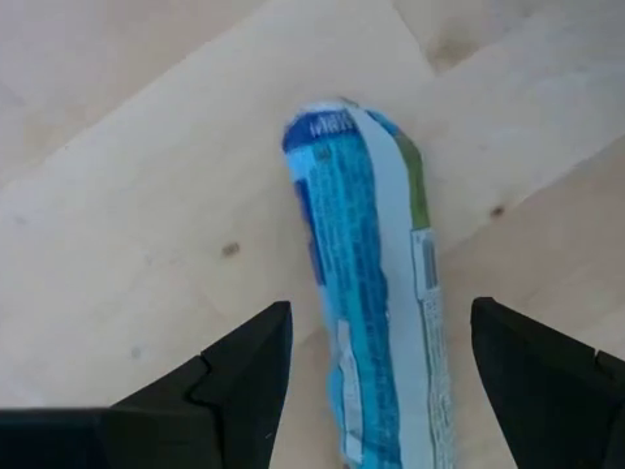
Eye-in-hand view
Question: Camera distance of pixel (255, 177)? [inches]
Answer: Around 5.3 in.

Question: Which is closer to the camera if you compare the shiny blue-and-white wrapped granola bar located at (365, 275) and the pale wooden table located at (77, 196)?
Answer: That would be the shiny blue-and-white wrapped granola bar.

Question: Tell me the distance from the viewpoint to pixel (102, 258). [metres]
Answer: 0.141 m or so.

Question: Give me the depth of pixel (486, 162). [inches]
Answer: Estimated at 5.0 in.

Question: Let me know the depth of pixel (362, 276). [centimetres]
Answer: It's 11.1 cm away.

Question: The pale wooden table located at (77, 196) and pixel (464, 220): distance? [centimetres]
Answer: Estimated: 12.3 cm.

